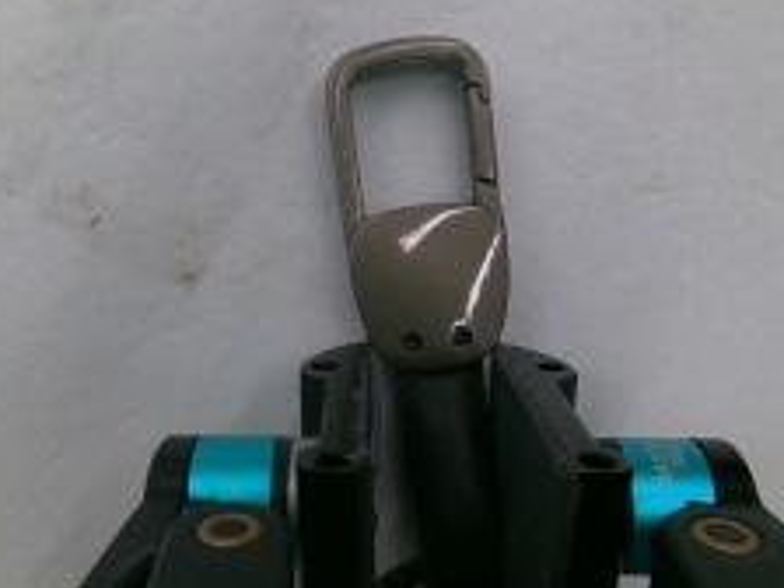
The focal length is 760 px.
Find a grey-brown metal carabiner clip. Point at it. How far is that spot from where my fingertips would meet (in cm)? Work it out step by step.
Where the fingertips would meet: at (422, 425), depth ≈ 11.4 cm
Grey-brown metal carabiner clip: at (425, 250), depth ≈ 8.6 cm
Forward = object depth - fingertip depth = 8.6 - 11.4 = -2.8 cm
Right of the fingertips ≈ -0.2 cm
Down from the fingertips ≈ -2.2 cm
Distance = √(forward² + right² + down²) = √((-2.8)² + (-0.2)² + (-2.2)²) = 3.6 cm
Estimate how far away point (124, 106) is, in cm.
10.3
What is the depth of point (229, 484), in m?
0.08
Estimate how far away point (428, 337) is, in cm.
8.7
